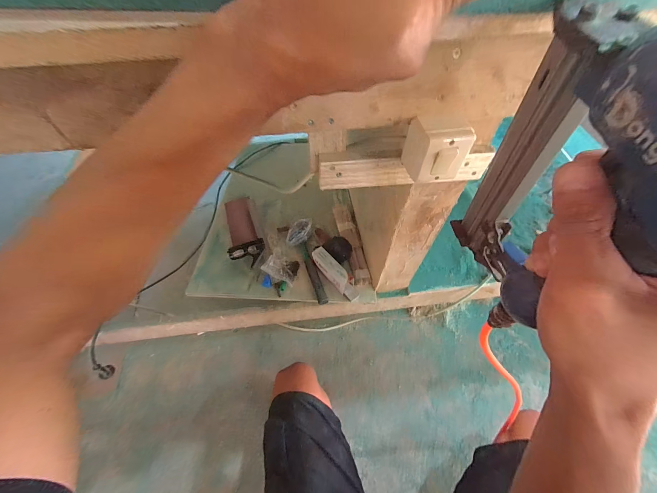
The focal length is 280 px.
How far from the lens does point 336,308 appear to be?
0.742 m

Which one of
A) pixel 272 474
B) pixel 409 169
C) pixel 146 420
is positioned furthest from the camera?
pixel 146 420

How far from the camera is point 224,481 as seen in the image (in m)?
0.679

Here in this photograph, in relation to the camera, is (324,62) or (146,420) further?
(146,420)

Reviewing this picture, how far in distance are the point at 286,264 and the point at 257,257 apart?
0.289 feet

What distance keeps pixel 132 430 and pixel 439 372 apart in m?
0.841

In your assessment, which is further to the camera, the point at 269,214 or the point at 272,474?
the point at 269,214

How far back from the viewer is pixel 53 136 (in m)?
0.259

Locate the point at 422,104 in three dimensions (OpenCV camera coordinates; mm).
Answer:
(94, -143, 280)

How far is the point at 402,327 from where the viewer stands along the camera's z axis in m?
0.863

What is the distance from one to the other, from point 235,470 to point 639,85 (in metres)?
0.916

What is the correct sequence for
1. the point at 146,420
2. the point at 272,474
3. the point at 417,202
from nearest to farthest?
1. the point at 417,202
2. the point at 272,474
3. the point at 146,420

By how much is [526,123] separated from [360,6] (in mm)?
140

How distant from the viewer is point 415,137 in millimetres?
293

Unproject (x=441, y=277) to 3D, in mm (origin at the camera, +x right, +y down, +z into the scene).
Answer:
(300, 82, 740)

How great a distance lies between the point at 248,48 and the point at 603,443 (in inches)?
10.70

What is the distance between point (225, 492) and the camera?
668 millimetres

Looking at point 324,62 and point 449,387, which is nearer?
point 324,62

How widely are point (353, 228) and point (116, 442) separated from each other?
834 millimetres

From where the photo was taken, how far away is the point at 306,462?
0.494 metres

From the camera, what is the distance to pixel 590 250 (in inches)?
5.20

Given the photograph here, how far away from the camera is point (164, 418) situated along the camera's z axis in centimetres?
74.2

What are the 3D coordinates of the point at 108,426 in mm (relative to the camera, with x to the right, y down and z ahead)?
(-579, 473, 732)
